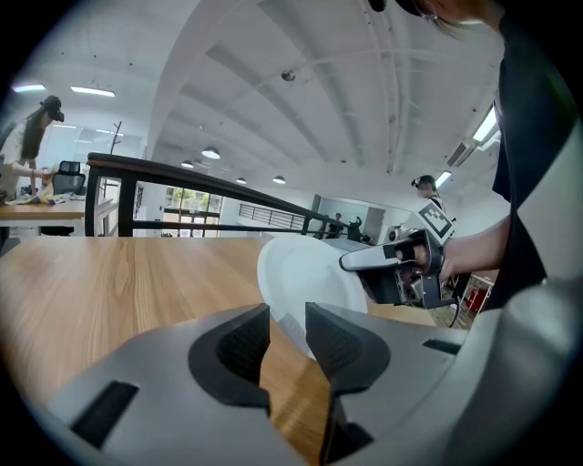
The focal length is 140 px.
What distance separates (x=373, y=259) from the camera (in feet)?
0.562

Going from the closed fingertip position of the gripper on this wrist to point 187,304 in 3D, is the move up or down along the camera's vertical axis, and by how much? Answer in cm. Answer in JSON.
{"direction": "down", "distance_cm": 5.5}

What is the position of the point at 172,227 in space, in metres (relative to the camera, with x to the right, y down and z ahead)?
(-0.518, -0.035, 0.502)

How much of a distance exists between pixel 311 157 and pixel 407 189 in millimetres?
4202

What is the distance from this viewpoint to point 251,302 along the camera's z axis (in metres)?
0.229

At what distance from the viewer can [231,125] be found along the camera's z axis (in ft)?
12.208

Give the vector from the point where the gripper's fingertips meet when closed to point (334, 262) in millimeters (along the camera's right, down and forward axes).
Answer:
(58, -13, 87)

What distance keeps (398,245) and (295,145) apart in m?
5.928

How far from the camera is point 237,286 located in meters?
0.268

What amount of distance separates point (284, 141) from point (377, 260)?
5.867 meters

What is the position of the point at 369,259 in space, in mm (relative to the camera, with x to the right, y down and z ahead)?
(108, 34, 174)

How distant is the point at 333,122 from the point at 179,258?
4.510 metres

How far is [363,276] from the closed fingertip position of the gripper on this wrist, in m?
0.137

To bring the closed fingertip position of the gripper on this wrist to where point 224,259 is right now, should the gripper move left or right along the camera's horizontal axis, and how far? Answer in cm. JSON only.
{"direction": "left", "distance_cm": 20.0}

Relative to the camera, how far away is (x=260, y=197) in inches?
33.79

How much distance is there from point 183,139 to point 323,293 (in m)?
7.506

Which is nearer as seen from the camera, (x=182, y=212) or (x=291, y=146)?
(x=291, y=146)

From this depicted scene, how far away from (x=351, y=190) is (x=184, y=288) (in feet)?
20.221

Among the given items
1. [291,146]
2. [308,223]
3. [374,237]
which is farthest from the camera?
[374,237]

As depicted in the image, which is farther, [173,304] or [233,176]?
[233,176]

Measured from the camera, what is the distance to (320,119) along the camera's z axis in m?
3.176

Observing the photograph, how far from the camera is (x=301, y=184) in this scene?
6.419m

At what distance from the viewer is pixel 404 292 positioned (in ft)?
0.530

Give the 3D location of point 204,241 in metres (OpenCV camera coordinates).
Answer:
(-0.328, 0.025, 0.481)

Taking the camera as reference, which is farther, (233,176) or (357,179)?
(233,176)

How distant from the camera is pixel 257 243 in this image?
65.0cm

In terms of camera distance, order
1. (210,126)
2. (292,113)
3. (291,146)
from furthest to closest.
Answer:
(291,146), (210,126), (292,113)
